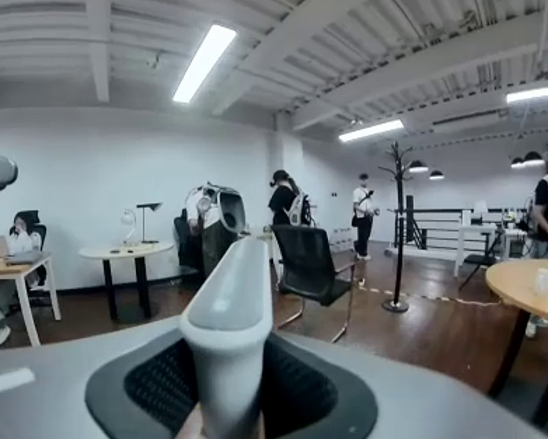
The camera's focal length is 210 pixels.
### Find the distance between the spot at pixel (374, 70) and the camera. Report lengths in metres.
~2.430 m

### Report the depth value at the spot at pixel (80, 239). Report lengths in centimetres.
~197.9 cm

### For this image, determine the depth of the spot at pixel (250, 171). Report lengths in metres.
~3.544 m

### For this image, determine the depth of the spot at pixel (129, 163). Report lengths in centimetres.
~232.0 cm

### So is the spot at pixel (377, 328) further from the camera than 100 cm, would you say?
yes

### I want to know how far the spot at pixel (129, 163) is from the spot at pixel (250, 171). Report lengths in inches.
~75.8 in

